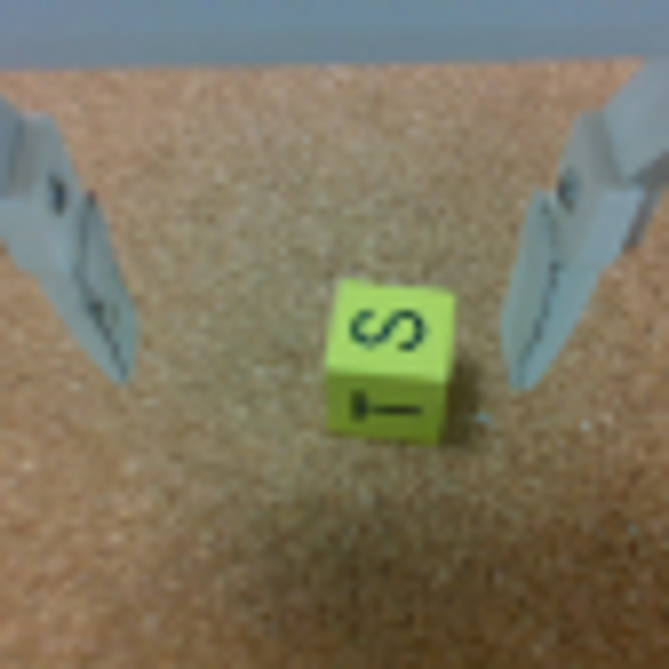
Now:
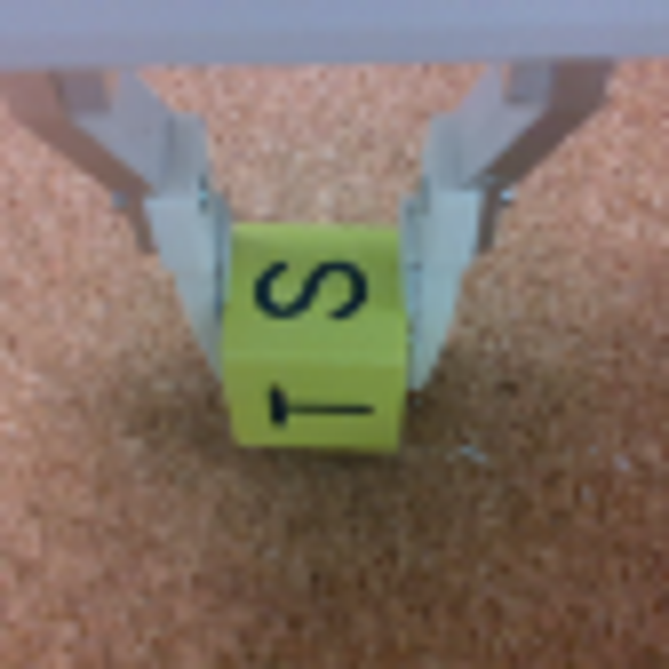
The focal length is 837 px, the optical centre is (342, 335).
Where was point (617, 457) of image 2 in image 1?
[582, 421]
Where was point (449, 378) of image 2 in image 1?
[465, 368]
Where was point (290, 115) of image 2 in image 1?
[338, 175]
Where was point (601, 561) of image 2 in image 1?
[573, 489]
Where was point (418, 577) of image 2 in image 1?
[448, 500]
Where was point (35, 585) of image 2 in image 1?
[181, 505]
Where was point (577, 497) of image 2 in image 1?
[556, 448]
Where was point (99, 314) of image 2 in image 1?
[206, 321]
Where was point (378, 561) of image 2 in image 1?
[420, 489]
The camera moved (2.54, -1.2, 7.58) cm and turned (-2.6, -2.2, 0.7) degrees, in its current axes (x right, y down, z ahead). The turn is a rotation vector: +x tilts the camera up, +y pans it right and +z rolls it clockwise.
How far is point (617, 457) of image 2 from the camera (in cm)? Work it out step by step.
Match in image 1: (582, 421)
Lens distortion: small
Corrected for the turn = (582, 421) rotated by (2.6, 2.2, -0.7) degrees = (617, 380)
Shift in y = 380 - 457 = -77 px
Pixels from centre = 380 - 335 = 45 px
Depth = (focal length · move down - pixels from centre · move ahead) / shift = (837 · (-1.2) - 45 · 7.58) / (-77) = (-1004.4 - 341.1) / (-77) = -1345.5 / (-77) = 17.5 cm
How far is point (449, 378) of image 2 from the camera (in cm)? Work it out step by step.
Match in image 1: (465, 368)
Lens distortion: small
Corrected for the turn = (465, 368) rotated by (2.6, 2.2, -0.7) degrees = (498, 328)
Shift in y = 328 - 378 = -50 px
Pixels from centre = 328 - 335 = -7 px
Depth = (focal length · move down - pixels from centre · move ahead) / shift = (837 · (-1.2) - (-7) · 7.58) / (-50) = (-1004.4 - (-53.06)) / (-50) = -951.34 / (-50) = 19.0 cm
